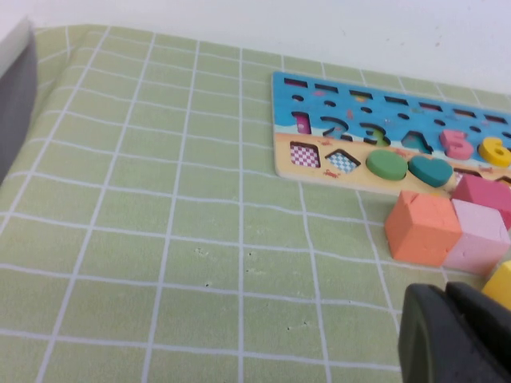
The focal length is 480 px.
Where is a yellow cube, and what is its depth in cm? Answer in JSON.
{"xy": [497, 289], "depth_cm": 30.3}
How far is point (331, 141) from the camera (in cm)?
42.7
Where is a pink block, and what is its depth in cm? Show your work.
Location: (483, 243)
Edge pixels: (474, 273), (483, 206)
Span in pixels = √((483 - 474)² + (273 - 206)²) = 68 px
Real span ≈ 4.7 cm
Distance from the camera = focal length · real span / span in pixels = 480 · 4.7 / 68 = 33.2 cm
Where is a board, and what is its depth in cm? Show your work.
Location: (330, 124)
Edge pixels: (273, 123), (487, 160)
Span in pixels = √((487 - 273)² + (160 - 123)²) = 217 px
Real span ≈ 20.2 cm
Distance from the camera = focal length · real span / span in pixels = 480 · 20.2 / 217 = 44.7 cm
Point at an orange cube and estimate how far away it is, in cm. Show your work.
Location: (423, 229)
Edge pixels: (386, 222), (460, 235)
Span in pixels = √((460 - 386)² + (235 - 222)²) = 75 px
Real span ≈ 5.1 cm
Distance from the camera = focal length · real span / span in pixels = 480 · 5.1 / 75 = 32.6 cm
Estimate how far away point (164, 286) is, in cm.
27.5
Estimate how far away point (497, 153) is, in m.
0.461
